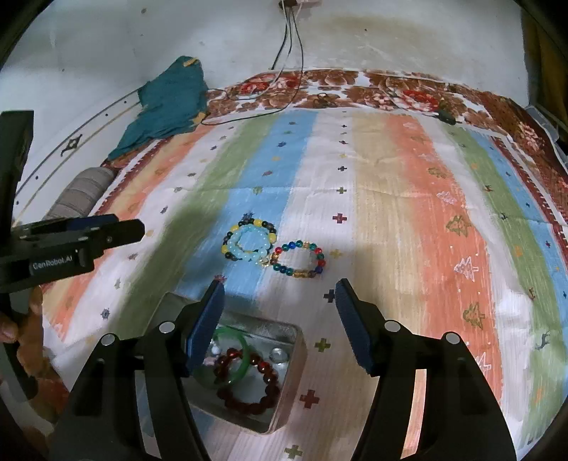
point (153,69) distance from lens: 812 mm
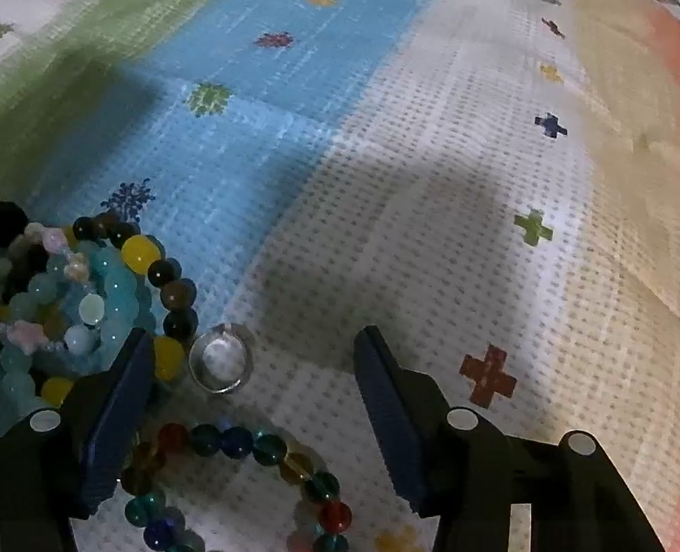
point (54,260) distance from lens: 129 mm
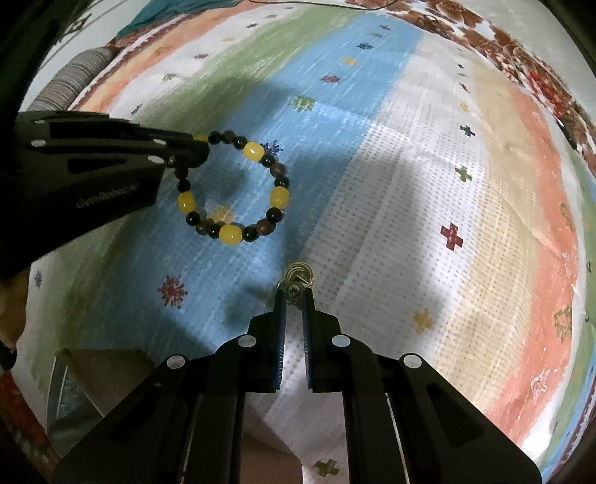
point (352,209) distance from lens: 136 mm
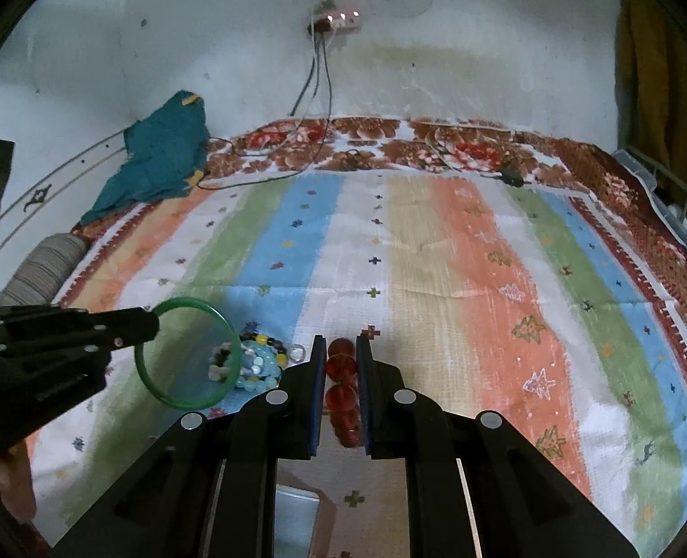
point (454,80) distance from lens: 680 mm
